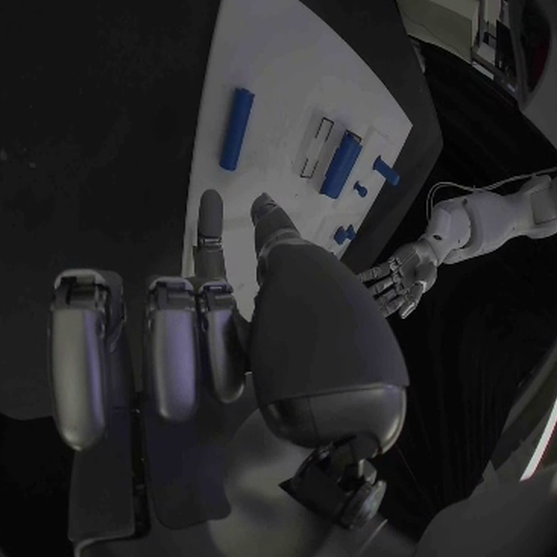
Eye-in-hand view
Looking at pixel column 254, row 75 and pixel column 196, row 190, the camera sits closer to pixel column 254, row 75.
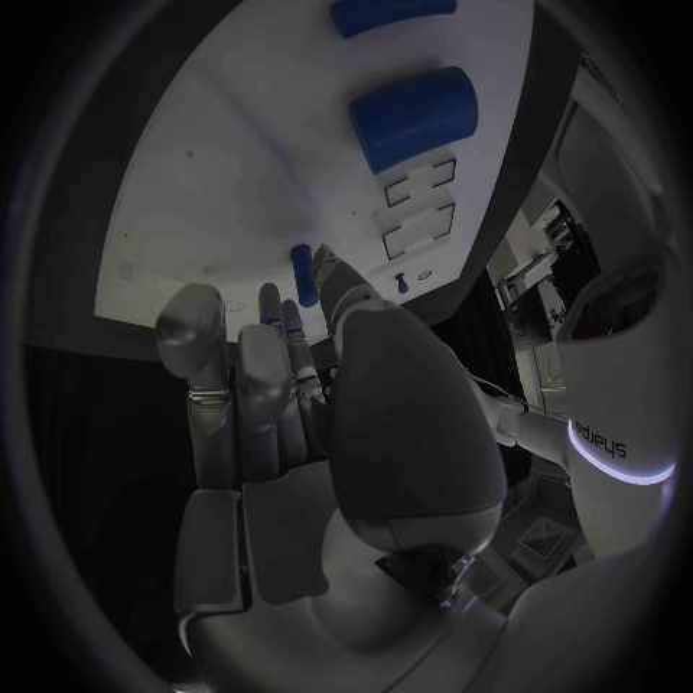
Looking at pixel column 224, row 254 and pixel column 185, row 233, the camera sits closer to pixel column 185, row 233.
